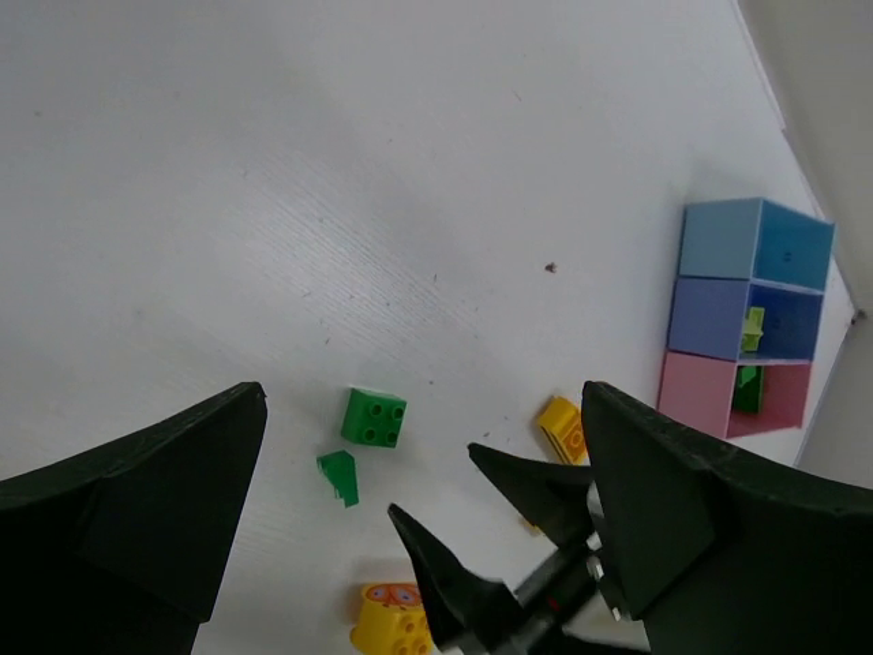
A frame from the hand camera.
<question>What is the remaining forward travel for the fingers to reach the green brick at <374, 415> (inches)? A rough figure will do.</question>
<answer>3</answer>
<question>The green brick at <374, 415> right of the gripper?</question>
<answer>no</answer>
